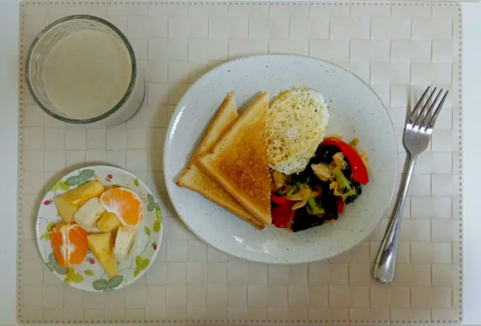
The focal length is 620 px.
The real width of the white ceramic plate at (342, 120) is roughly 8.6 inches.
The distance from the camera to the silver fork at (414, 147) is 23.7 inches.
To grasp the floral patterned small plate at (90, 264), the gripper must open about 4.7 inches.
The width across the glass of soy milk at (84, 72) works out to 3.9 inches.
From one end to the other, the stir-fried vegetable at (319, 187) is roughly 4.2 inches.
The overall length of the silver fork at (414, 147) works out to 7.7 inches.
